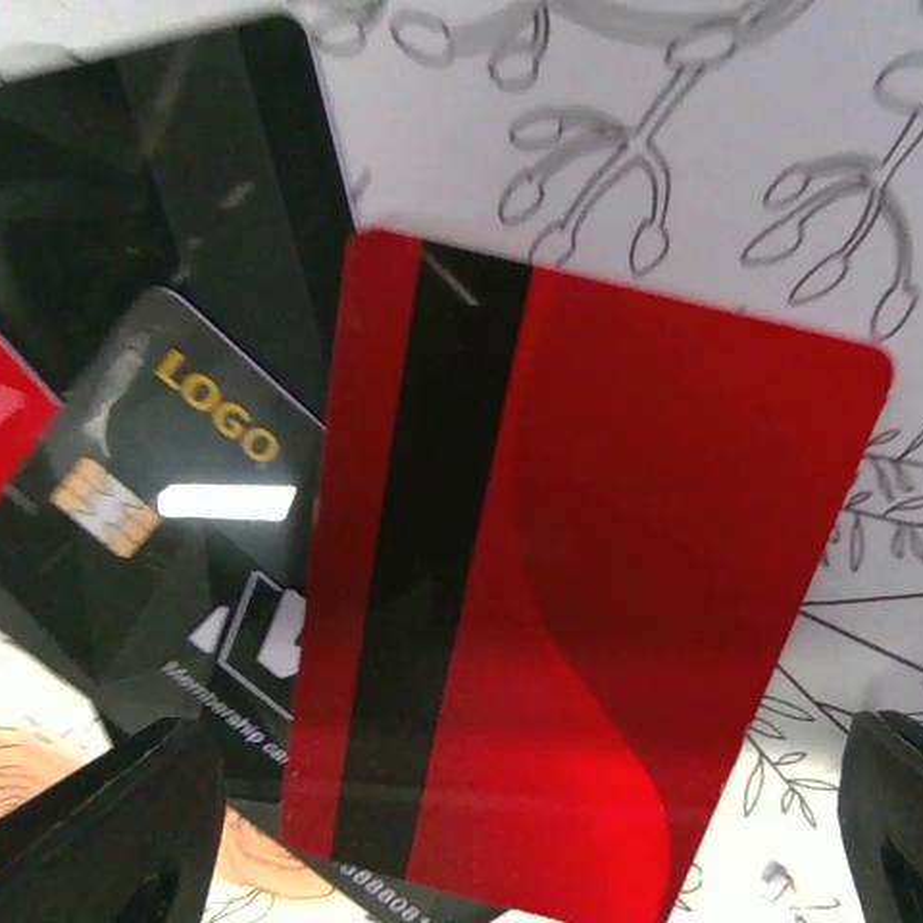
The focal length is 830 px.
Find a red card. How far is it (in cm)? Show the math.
Pixel: (595, 437)
Edges: (316, 538), (781, 647)
Size in pixels = sqrt((781 - 316)**2 + (647 - 538)**2) = 478 px
True size ~ 5.4 cm
Distance from the camera = focal length * true size / size in pixels = 830 * 5.4 / 478 = 9.4 cm
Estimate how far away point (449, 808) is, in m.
0.109
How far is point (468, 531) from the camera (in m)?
0.093
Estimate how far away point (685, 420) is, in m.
0.084
